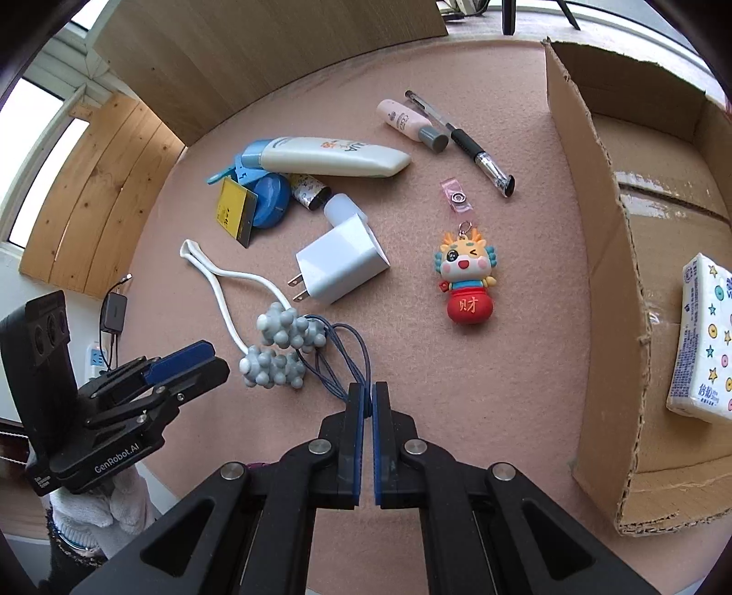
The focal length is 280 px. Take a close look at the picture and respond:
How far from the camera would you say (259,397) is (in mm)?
186

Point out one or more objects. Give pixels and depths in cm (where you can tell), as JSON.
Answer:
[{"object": "balls", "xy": [283, 329], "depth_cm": 14.2}, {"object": "open cardboard box", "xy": [595, 229], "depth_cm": 9.5}, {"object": "tissue pack", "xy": [702, 339]}, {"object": "white charger", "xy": [339, 266], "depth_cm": 15.3}]

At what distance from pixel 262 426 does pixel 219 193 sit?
0.274 metres

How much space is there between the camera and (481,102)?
165mm

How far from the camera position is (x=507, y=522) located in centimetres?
4.6

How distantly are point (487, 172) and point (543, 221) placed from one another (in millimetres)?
46

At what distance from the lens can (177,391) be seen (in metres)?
0.135

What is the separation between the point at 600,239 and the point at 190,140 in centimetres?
68.0

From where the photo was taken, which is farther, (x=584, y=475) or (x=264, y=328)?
(x=264, y=328)

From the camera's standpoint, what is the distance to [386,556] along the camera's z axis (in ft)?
0.401

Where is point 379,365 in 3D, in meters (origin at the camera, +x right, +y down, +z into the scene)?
(0.007, 0.026, 0.155)

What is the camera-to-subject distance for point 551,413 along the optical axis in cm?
11.0

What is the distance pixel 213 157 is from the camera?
341 millimetres

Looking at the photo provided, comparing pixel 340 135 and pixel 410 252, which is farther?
pixel 340 135

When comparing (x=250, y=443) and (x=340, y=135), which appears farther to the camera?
(x=340, y=135)

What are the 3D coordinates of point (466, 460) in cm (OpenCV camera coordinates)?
(5.0, 7.1, 12.2)

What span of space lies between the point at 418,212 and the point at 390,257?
35mm

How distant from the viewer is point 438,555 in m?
0.041
